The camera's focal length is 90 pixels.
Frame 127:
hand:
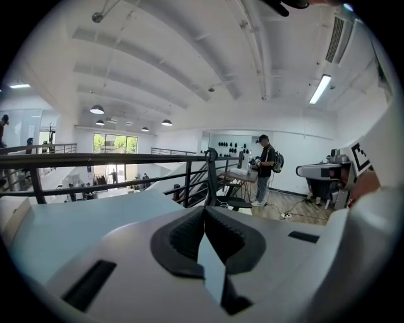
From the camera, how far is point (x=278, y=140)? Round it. 9 feet
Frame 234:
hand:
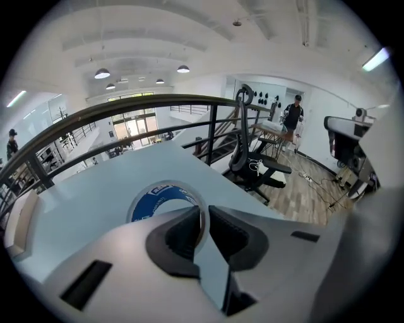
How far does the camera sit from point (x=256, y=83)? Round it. 12 feet
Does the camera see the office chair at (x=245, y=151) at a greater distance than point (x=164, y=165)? yes
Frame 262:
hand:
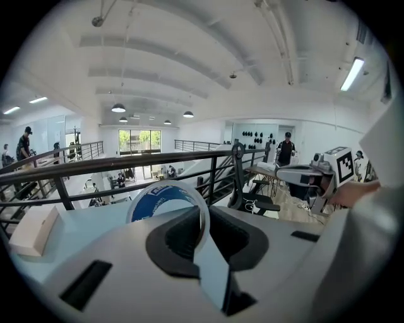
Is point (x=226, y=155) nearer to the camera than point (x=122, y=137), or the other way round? point (x=226, y=155)
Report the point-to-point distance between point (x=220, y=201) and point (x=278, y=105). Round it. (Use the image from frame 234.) 18 feet
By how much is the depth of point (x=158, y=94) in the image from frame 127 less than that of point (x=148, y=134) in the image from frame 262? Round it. 10 feet
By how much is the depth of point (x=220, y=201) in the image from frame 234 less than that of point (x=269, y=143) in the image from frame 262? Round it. 9 feet
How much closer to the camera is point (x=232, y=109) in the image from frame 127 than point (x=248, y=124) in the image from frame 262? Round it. 4 feet
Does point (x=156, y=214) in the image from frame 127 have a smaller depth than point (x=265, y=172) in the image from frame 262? yes
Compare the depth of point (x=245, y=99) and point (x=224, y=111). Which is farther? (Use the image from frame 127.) point (x=224, y=111)
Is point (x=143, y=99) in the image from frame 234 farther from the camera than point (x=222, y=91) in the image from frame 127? no
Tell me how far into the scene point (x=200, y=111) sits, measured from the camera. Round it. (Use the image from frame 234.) 16 feet
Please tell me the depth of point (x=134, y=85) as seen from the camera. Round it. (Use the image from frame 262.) 10 feet
